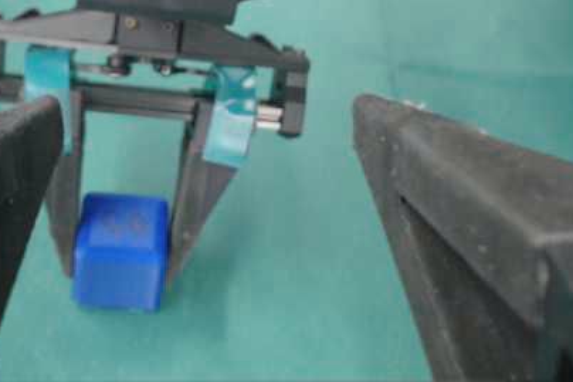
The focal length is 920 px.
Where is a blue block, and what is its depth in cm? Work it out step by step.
Location: (122, 235)
Edges: (116, 307), (125, 196)
Size in the image = √((125 − 116)² + (307 − 196)²) = 111 px
Physical size ≈ 4.8 cm
Distance = focal length × physical size / size in the image = 920 × 4.8 / 111 = 39.8 cm
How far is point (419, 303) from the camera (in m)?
0.128
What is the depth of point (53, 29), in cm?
34.5
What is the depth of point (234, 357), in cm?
40.8
